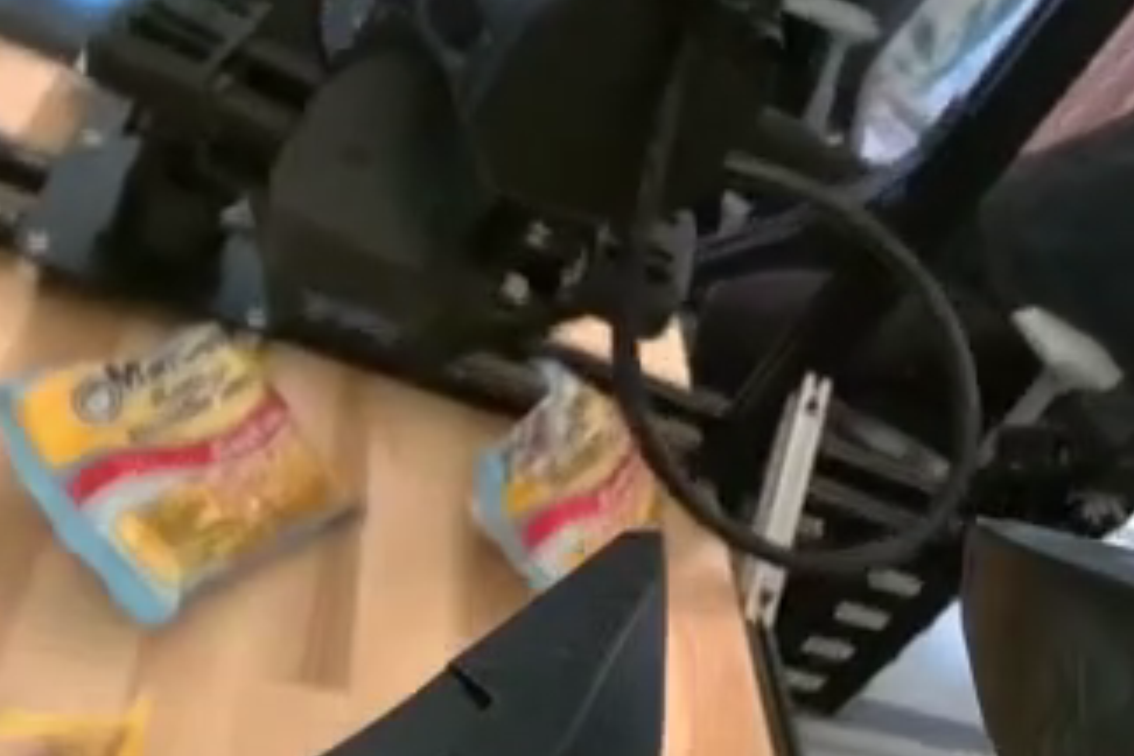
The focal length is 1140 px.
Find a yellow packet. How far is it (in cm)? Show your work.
Location: (180, 481)
Edge pixels: (50, 518), (275, 389)
Span in the image = sqrt((275 - 50)**2 + (518 - 389)**2) = 259 px
Actual span ~ 11.0 cm
Distance = focal length * actual span / span in the image = 1140 * 11.0 / 259 = 48.4 cm
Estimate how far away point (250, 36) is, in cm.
51.2
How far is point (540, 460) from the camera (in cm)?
60.8
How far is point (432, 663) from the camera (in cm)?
53.4
